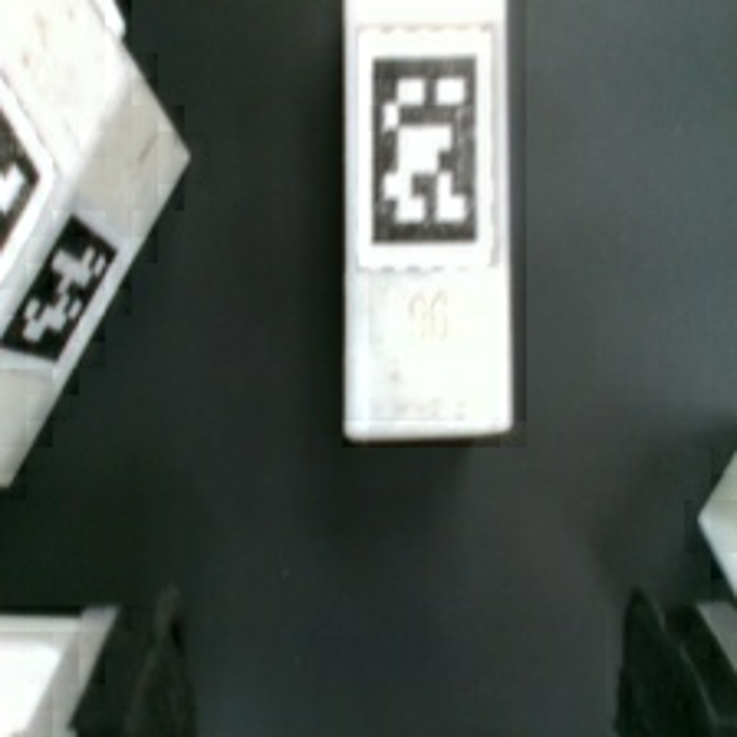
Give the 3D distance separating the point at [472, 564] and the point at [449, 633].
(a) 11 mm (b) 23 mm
(a)
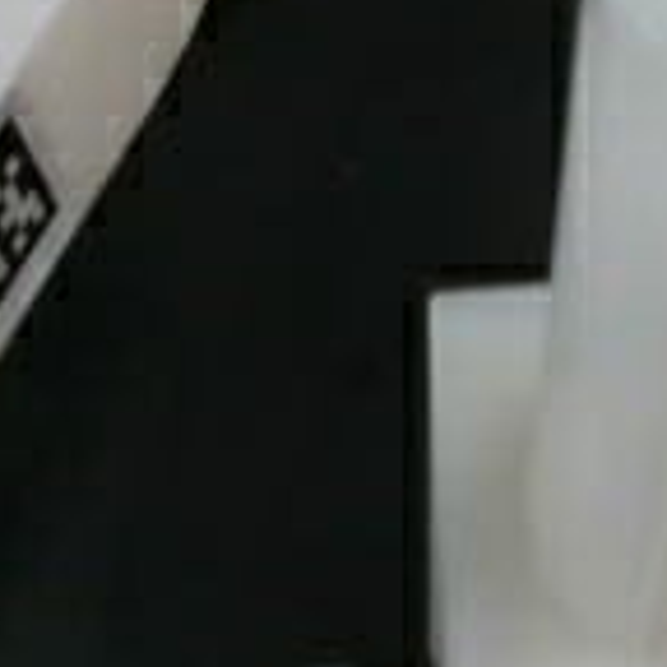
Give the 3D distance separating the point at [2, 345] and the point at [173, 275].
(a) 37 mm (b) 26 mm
(a)
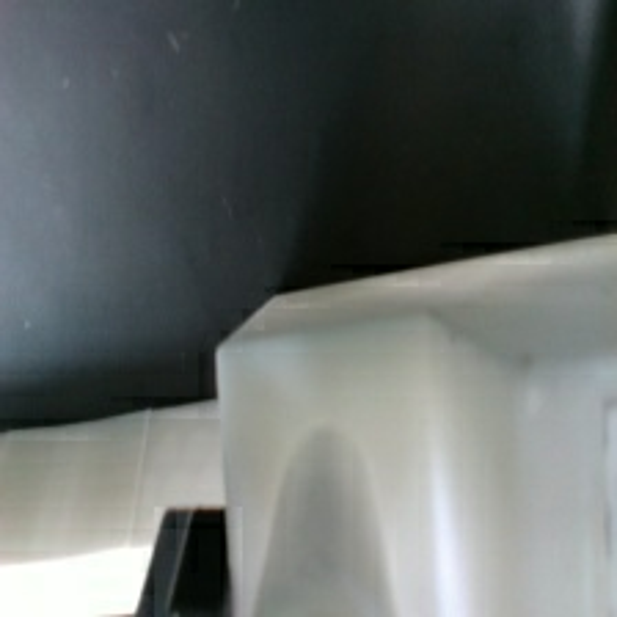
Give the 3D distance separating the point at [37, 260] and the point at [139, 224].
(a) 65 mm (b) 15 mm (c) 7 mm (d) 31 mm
(d)
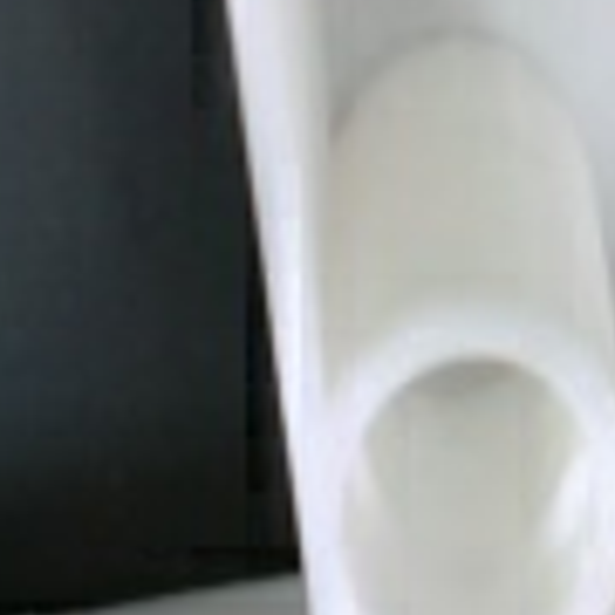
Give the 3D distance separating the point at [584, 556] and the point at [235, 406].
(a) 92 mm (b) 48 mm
(b)
